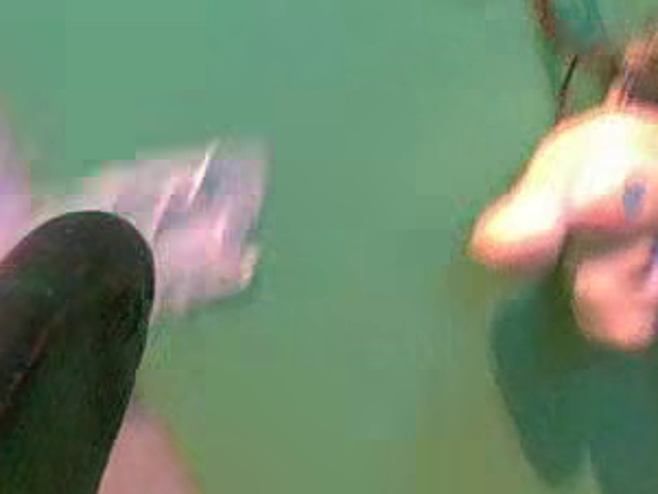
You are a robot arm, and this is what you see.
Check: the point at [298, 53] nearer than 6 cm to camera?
No.
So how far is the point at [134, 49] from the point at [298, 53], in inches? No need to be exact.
Best guess: 1 in.
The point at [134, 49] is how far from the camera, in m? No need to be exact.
Roughly 0.14 m from the viewpoint.
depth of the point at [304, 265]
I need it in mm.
Maybe 158 mm.
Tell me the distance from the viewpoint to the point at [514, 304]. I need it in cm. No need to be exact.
That's 17 cm.
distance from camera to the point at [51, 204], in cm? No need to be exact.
The depth is 14 cm.
